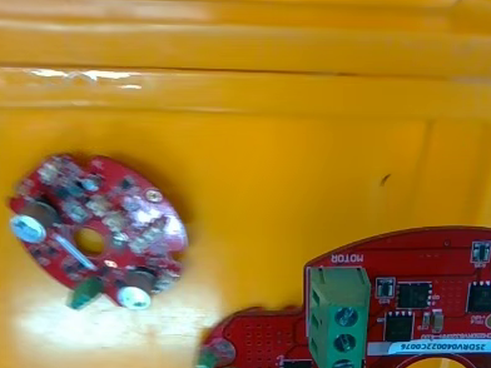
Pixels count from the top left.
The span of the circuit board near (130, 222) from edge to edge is 8.9cm.
